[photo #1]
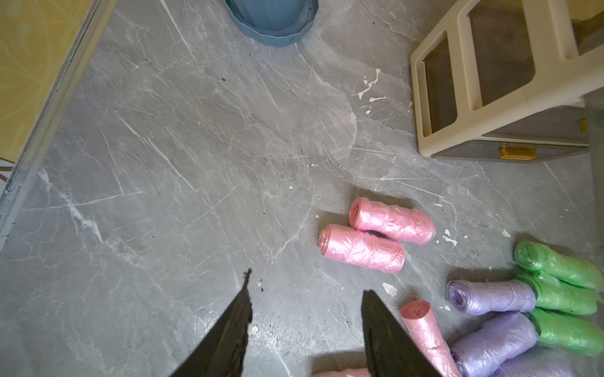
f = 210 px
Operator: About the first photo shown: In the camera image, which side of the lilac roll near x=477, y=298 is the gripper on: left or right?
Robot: left
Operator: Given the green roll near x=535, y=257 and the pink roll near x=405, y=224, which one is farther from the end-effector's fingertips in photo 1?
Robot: the green roll
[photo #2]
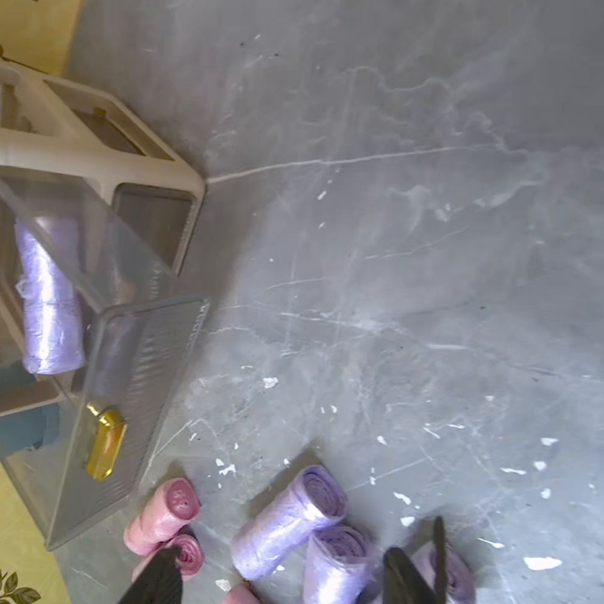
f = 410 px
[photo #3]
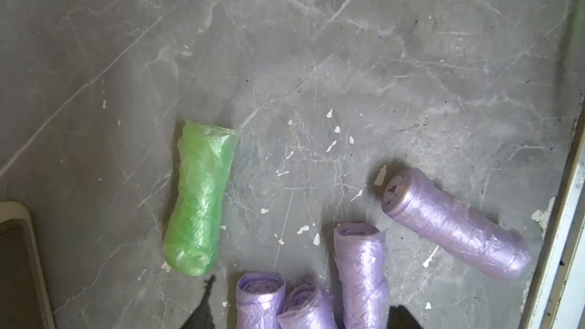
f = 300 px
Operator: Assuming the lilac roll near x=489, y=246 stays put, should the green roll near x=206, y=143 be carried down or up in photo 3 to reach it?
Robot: down
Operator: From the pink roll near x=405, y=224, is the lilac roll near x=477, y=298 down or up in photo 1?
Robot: down
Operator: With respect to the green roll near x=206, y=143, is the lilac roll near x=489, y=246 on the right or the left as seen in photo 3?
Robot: right
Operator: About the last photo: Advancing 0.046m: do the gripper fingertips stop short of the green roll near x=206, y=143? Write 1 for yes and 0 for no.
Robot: 1
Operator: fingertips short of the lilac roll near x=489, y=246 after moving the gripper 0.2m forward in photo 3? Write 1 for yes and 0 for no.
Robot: 0
